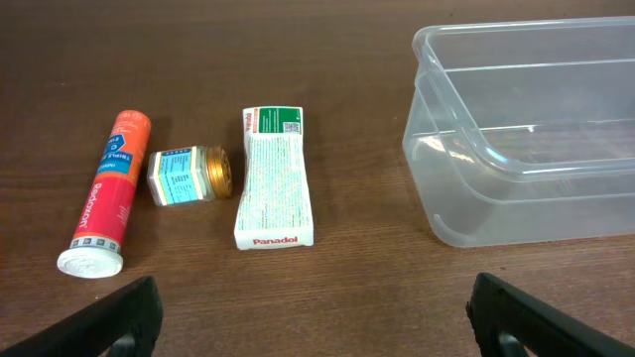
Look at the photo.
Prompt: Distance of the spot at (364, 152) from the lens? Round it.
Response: roughly 29 cm

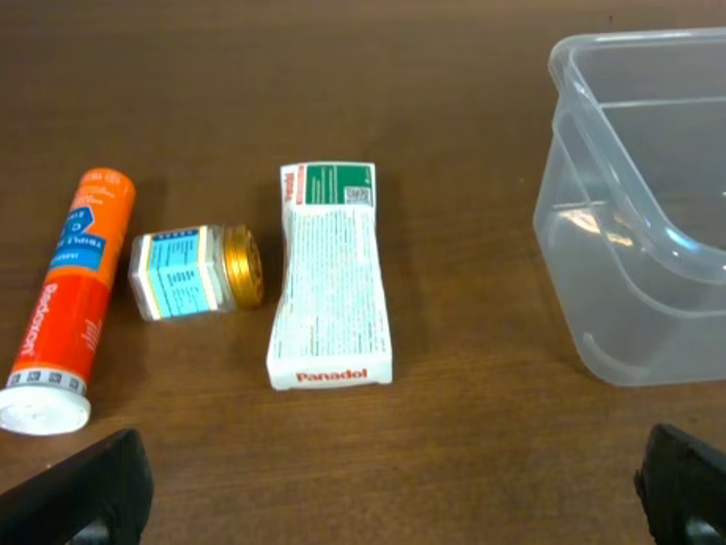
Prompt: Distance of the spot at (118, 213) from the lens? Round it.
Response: roughly 27 cm

